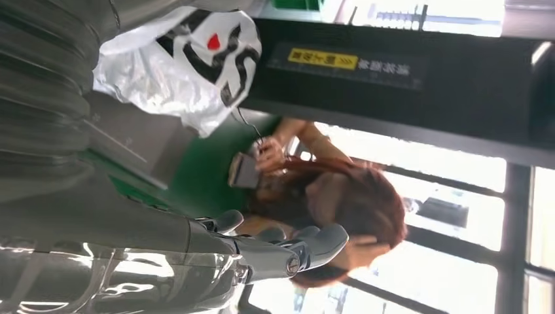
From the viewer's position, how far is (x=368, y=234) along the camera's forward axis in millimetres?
557

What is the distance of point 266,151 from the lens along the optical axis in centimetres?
67.8

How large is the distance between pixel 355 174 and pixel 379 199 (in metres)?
0.08

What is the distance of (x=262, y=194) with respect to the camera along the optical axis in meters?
0.74

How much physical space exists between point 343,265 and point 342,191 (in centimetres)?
15.3

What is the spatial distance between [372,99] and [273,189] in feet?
1.33

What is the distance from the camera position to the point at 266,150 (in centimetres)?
67.9

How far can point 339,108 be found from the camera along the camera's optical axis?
390mm

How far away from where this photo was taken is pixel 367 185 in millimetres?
596

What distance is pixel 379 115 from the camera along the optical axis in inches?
14.96

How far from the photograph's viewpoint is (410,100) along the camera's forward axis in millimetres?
381

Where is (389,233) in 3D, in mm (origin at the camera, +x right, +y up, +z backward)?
(219, -143, -547)

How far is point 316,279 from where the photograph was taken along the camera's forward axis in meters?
0.57

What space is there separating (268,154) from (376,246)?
0.31 m

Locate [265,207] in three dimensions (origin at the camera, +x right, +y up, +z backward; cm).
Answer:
(-2.9, -12.0, -72.3)

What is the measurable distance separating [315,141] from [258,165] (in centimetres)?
22.5

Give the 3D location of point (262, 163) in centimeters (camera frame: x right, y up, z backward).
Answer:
(-3.3, -0.6, -68.8)

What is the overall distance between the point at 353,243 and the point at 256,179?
0.957 feet
